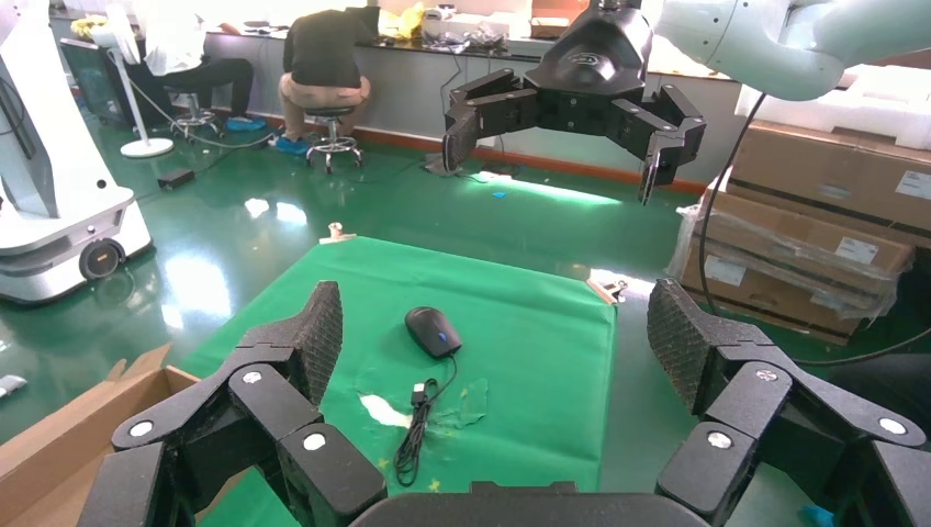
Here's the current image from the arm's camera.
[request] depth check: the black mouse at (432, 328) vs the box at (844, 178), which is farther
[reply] box
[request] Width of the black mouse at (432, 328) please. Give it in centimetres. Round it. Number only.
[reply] 6
